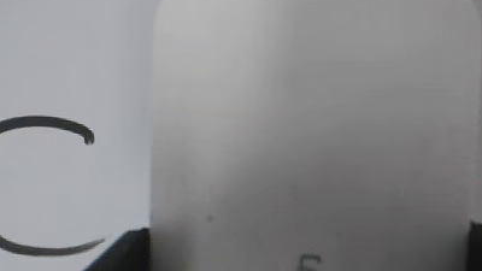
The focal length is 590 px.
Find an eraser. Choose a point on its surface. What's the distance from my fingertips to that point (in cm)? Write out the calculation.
Where the fingertips would meet: at (304, 266), depth ≈ 12.1 cm
Eraser: at (312, 154), depth ≈ 10.8 cm
Forward = object depth − fingertip depth = 10.8 − 12.1 = -1.3 cm
Right of the fingertips ≈ 0.2 cm
Down from the fingertips ≈ -2.3 cm
Total distance = √(forward² + right² + down²) = √((-1.3)² + 0.2² + (-2.3)²) = 2.6 cm
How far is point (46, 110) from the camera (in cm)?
19.3
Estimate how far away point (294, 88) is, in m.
0.107
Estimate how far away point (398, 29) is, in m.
0.107
